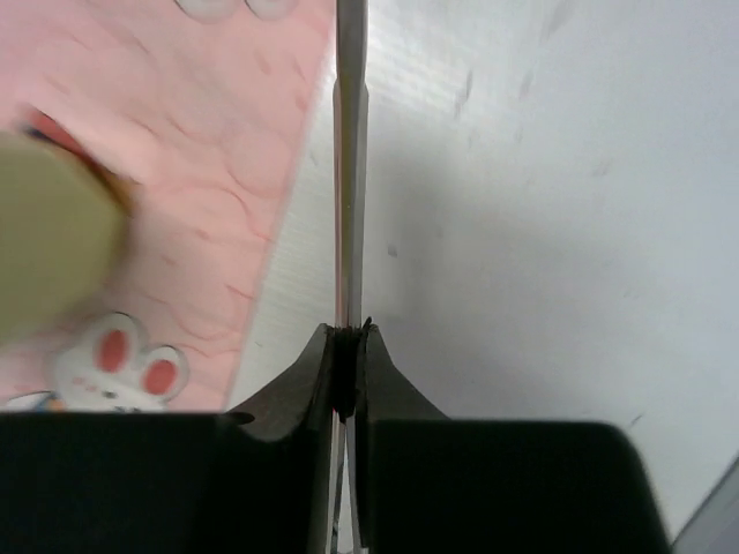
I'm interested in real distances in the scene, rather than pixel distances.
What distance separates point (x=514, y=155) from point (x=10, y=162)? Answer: ~18.2 cm.
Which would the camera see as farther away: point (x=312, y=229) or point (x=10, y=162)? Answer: Point (x=312, y=229).
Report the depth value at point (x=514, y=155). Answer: ~18.6 cm.
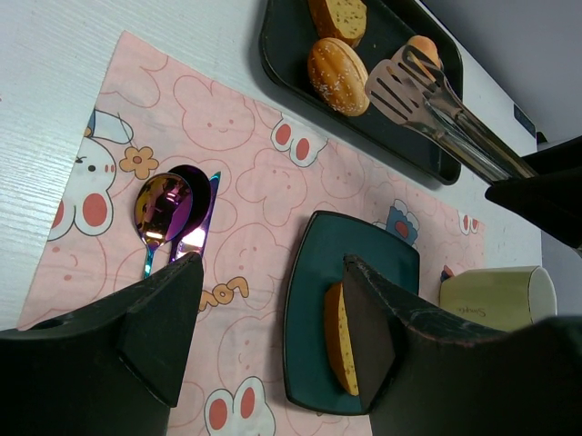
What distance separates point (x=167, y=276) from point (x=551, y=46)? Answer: ~77.0 cm.
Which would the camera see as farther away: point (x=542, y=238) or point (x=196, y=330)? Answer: Point (x=542, y=238).
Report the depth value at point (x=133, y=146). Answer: ~26.3 cm.
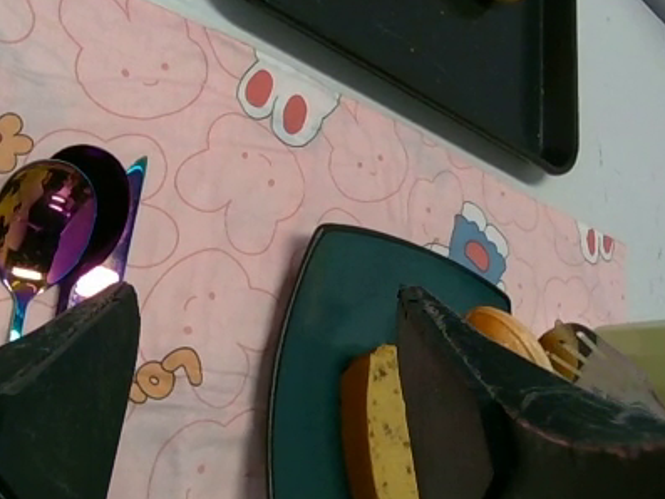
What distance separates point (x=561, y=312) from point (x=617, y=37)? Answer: ~32.8 cm.
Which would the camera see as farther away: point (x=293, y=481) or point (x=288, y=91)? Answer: Point (x=288, y=91).
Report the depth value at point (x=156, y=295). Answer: ~29.3 cm.
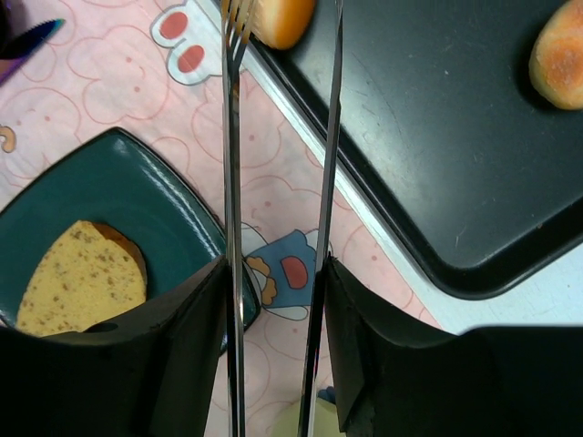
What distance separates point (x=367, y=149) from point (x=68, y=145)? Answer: ~22.3 cm.
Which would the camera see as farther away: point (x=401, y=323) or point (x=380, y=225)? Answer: Point (x=380, y=225).
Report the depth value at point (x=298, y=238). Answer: ~26.9 cm.
